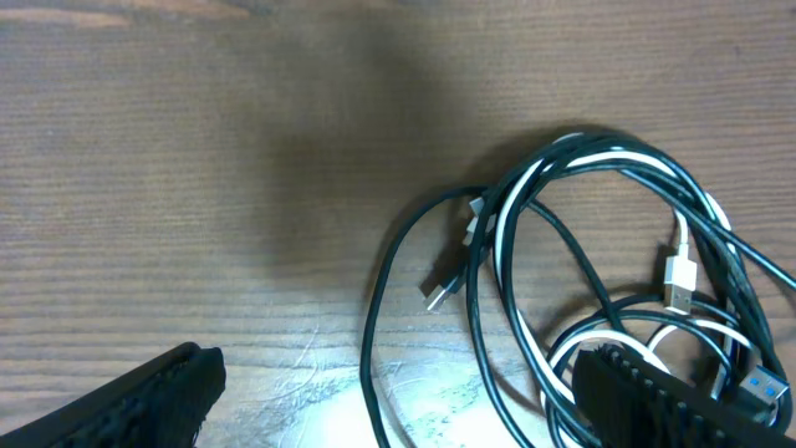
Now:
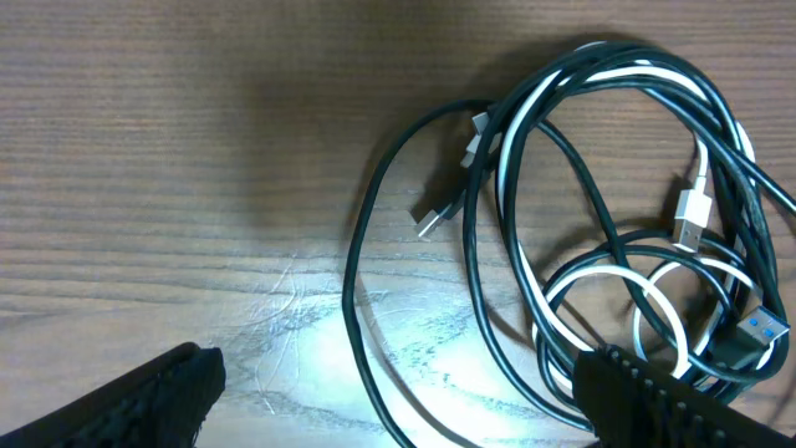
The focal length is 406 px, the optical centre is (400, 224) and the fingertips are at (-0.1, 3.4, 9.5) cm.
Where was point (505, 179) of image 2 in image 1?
[502, 255]
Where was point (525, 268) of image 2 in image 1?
[525, 333]
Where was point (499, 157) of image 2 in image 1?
[495, 233]
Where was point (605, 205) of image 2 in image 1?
[596, 274]
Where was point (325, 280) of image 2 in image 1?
[344, 354]
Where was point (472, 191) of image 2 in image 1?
[472, 265]
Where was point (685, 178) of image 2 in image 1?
[670, 246]
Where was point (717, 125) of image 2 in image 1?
[689, 197]
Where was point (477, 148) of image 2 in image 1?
[475, 228]
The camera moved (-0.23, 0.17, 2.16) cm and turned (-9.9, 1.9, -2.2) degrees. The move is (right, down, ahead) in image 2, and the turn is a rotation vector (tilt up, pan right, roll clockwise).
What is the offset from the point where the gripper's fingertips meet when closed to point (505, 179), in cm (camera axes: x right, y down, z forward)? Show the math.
Same point in image 1: (502, 255)
Lens distortion: small
Without the rotation = (502, 255) rotated by (9.9, -1.9, 2.2) degrees = (488, 188)
Shift in x = 488 - 505 = -17 px
Pixels from centre = 488 - 400 = 88 px
Depth = (focal length * move right - pixels from centre * move ahead) / shift = (406 * (-0.23) - 88 * 2.16) / (-17) = (-93.38 - 190.08) / (-17) = -283.46 / (-17) = 16.7 cm
Right of the camera = (x - centre x) * depth / focal length = (505 - 400) * 16.7 / 406 = 4.3 cm
Down from the camera = (y - centre y) * depth / focal length = (179 - 224) * 16.7 / 406 = -1.9 cm
Offset = (right, down, depth) - fingertips = (4.3, -1.9, 16.7) - (-0.1, 3.4, 9.5) = (4.4, -5.3, 7.2) cm
Between the fingers? no
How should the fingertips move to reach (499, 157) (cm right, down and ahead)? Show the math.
Same point in image 1: (495, 233)
Lens distortion: small
Without the rotation = (495, 233) rotated by (9.9, -1.9, 2.2) degrees = (483, 166)
Shift in x = 483 - 499 = -16 px
Pixels from centre = 483 - 400 = 83 px
Depth = (focal length * move right - pixels from centre * move ahead) / shift = (406 * (-0.23) - 83 * 2.16) / (-16) = (-93.38 - 179.28) / (-16) = -272.66 / (-16) = 17.0 cm
Right of the camera = (x - centre x) * depth / focal length = (499 - 400) * 17.0 / 406 = 4.1 cm
Down from the camera = (y - centre y) * depth / focal length = (157 - 224) * 17.0 / 406 = -2.8 cm
Offset = (right, down, depth) - fingertips = (4.1, -2.8, 17.0) - (-0.1, 3.4, 9.5) = (4.2, -6.2, 7.5) cm
Between the fingers? no
